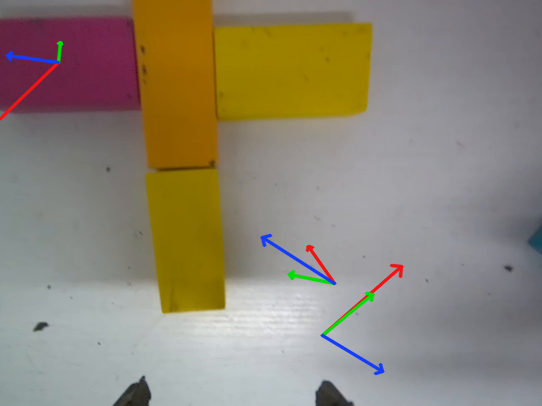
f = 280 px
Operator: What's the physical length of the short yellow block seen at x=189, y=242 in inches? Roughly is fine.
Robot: Approximately 2 in.
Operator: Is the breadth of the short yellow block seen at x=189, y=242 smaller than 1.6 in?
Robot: Yes.
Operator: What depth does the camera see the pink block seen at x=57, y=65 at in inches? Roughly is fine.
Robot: Approximately 4 in.
